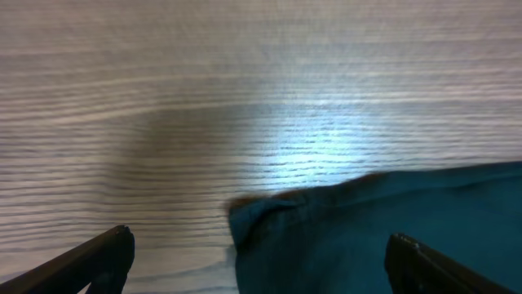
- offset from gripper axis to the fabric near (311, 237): Right 3 centimeters and down 5 centimeters.
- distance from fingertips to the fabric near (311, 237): 8 centimeters.
